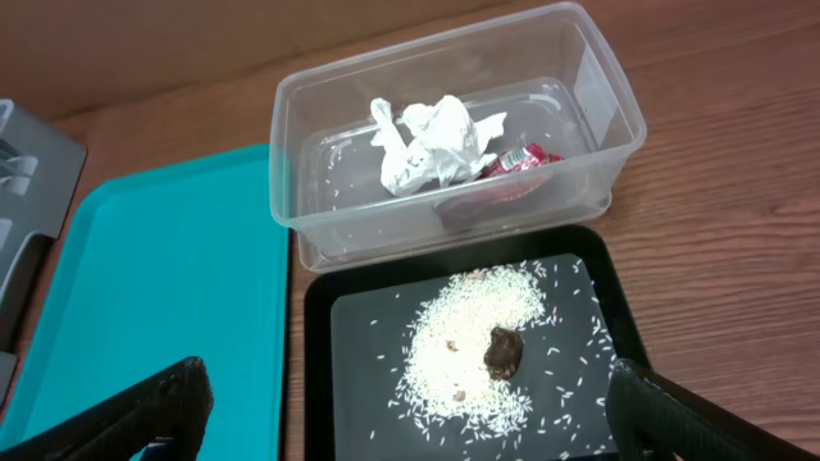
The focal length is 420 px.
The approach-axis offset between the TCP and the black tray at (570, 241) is 10.6 inches.
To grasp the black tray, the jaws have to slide right.
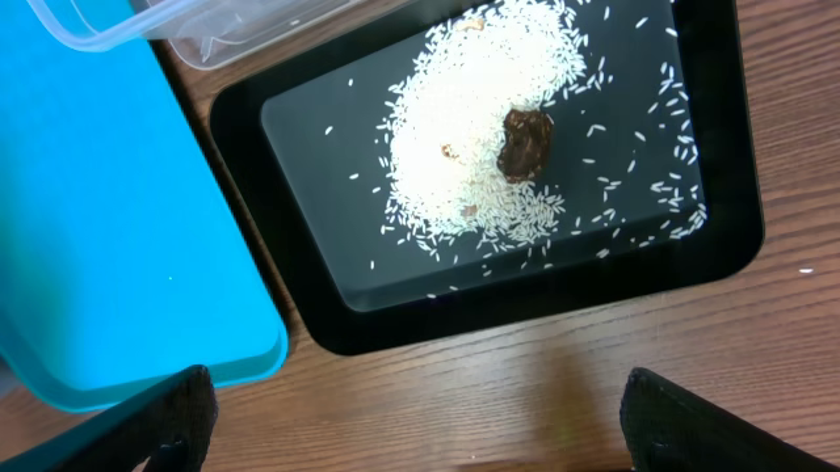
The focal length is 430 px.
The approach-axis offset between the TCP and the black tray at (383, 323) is 7.4 inches.
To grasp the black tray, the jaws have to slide left.
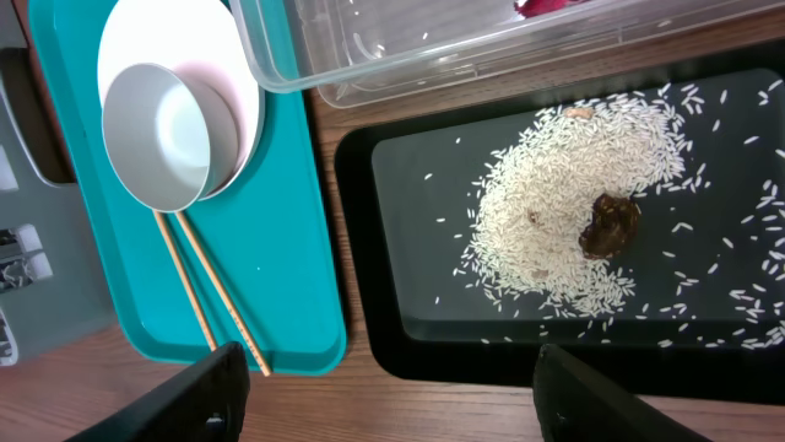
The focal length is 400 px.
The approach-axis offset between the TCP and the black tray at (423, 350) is 7.1 inches.
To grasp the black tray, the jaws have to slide right.
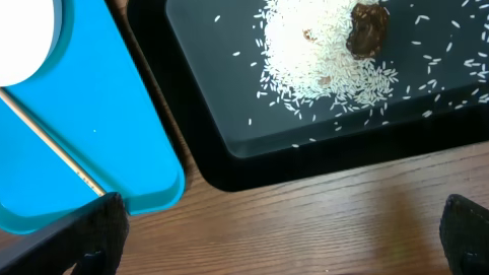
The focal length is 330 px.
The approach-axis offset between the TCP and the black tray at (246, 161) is 7.6 inches.
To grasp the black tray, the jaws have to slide left.
